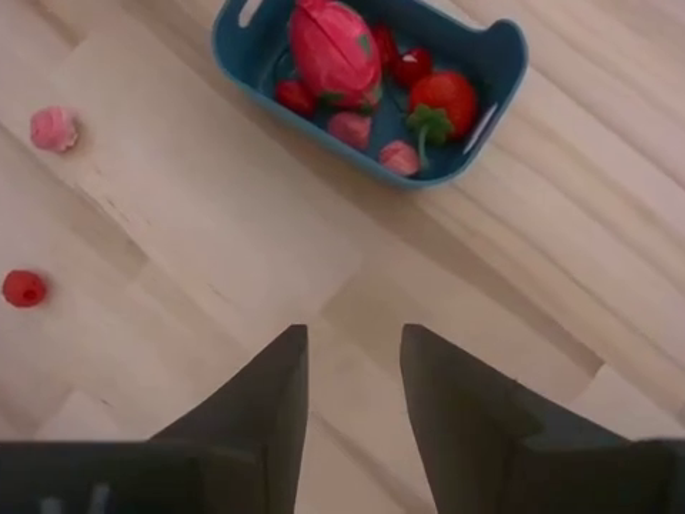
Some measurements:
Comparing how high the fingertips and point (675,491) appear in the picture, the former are higher.
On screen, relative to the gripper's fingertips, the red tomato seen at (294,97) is higher.
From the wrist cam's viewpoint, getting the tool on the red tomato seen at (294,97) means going up.
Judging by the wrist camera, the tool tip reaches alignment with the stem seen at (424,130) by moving up.
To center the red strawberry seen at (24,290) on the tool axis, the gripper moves 19.2 cm to the left and 6.2 cm down.
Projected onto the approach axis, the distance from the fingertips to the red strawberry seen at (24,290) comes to 16.4 cm.
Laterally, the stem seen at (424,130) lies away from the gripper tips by 5.3 cm to the right.
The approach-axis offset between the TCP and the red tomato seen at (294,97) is 20.8 cm.
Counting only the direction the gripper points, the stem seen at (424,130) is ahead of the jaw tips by 18.9 cm.
